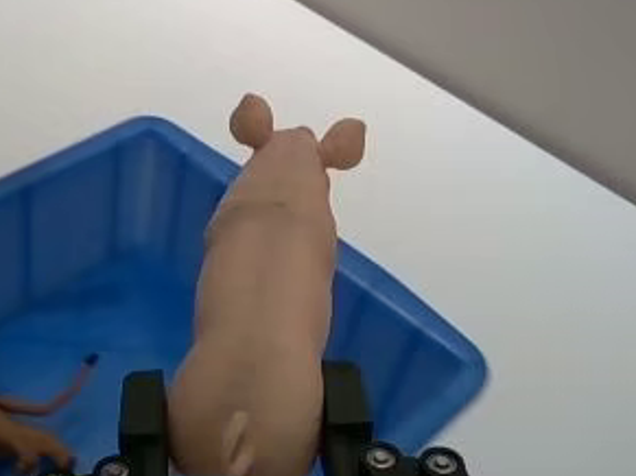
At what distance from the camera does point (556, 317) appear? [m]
0.431 metres
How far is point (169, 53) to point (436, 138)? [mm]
171 millimetres
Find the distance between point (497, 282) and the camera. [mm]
439 millimetres
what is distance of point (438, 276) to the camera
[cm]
43.4 centimetres
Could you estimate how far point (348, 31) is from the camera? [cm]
60.2 centimetres
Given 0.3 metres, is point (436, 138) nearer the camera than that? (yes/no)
no
